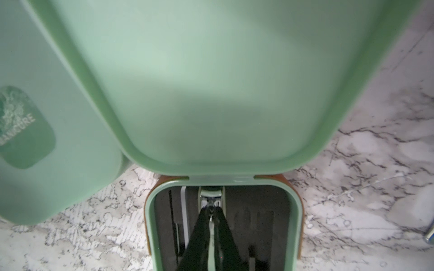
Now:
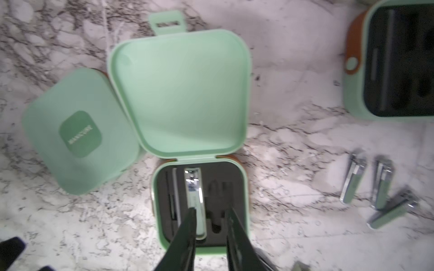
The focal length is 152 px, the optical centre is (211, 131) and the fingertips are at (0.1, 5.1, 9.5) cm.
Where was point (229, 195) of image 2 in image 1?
[266, 228]
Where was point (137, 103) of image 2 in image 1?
[111, 81]
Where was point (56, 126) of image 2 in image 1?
out of view
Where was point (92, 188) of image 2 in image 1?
[44, 218]
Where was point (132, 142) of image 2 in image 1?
[109, 147]
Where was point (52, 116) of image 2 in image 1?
out of view
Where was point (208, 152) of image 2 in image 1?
[241, 168]
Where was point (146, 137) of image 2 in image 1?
[133, 138]
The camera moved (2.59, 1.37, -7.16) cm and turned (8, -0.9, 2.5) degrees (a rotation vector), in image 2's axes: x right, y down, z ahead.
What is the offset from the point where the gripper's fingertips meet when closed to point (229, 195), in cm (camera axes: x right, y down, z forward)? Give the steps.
In image 1: (266, 228)
Lens distortion: small
Corrected for the turn = (266, 228) rotated by (-8, 0.9, -2.5) degrees = (280, 259)
Disparity in y = 259 - 195 = 64 px
Pixels from centre = 259 - 131 = 128 px
Depth = (focal length * move down - pixels from centre * move ahead) / disparity = (152 * 1.37 - 128 * (-7.16)) / 64 = (208.24 - (-916.48)) / 64 = 1124.72 / 64 = 17.6 cm
Right of the camera: about 2.1 cm
Down from the camera: about 6.8 cm
Offset = (right, down, depth) - fingertips = (2.1, 6.8, 17.6) - (0.1, 5.1, 9.5) = (2.0, 1.7, 8.1) cm
Between the fingers? no
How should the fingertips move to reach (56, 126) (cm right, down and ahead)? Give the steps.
In image 1: out of view, so can't triangulate
Depth: about 16.2 cm
Right of the camera = (x - centre x) * depth / focal length = (56 - 211) * 16.2 / 152 = -16.5 cm
Down from the camera = (y - centre y) * depth / focal length = (126 - 131) * 16.2 / 152 = -0.5 cm
Offset = (right, down, depth) - fingertips = (-16.5, -0.5, 16.2) - (0.1, 5.1, 9.5) = (-16.6, -5.6, 6.7) cm
Between the fingers? no
